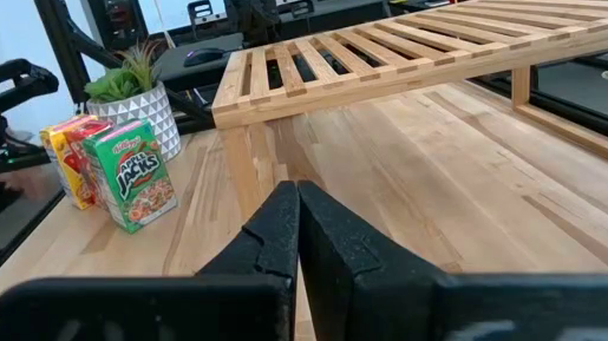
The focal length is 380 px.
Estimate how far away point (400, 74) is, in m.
0.275
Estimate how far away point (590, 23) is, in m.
0.278
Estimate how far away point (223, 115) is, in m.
0.282
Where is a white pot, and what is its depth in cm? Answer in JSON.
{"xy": [146, 105], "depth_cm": 61.5}
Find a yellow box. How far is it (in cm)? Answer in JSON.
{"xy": [79, 194], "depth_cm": 54.8}
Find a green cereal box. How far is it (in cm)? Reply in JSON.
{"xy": [133, 183], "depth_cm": 46.1}
